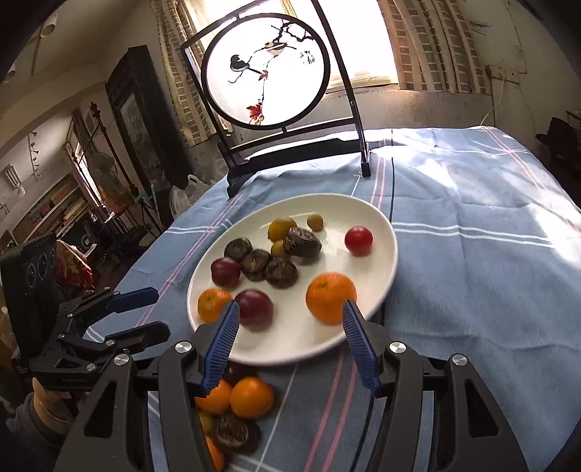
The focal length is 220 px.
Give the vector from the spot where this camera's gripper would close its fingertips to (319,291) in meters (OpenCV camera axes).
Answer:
(0.022, 0.001, 0.057)

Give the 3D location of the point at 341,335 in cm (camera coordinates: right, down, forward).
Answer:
(3.7, 6.6, 15.6)

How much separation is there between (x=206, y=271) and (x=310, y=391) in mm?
215

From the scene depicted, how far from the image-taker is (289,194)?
45.3cm

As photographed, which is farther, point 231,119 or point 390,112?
point 390,112

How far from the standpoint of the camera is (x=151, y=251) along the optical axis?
454 millimetres

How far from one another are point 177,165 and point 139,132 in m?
0.467

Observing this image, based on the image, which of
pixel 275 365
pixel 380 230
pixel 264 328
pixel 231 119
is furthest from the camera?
pixel 231 119

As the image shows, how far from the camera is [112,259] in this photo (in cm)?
269.3

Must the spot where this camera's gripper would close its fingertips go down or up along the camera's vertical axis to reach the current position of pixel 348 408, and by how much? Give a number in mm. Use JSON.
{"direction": "down", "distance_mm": 90}

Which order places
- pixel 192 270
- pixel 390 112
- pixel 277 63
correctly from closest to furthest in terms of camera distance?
pixel 192 270 < pixel 277 63 < pixel 390 112

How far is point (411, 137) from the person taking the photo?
0.495 m

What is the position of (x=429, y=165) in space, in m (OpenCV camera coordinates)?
(0.274, -0.163, 0.364)

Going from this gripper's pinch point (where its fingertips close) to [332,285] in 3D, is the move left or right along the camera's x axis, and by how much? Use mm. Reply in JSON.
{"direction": "right", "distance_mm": 33}

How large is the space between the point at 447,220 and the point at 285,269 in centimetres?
22.5

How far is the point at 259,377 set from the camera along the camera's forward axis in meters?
0.183

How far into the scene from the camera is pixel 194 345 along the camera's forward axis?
0.076 m

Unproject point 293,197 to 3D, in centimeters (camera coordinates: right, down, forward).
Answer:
(0.3, -7.8, 34.8)

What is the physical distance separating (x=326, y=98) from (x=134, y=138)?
153.2cm

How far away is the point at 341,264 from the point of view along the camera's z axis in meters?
0.252

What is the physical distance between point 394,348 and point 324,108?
1224 millimetres

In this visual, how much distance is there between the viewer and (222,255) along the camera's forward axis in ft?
1.065

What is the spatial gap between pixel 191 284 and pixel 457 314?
305 millimetres

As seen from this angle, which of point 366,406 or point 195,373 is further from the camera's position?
point 366,406

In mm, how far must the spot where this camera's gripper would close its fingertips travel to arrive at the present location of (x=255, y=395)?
85

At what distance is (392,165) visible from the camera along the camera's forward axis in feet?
1.359
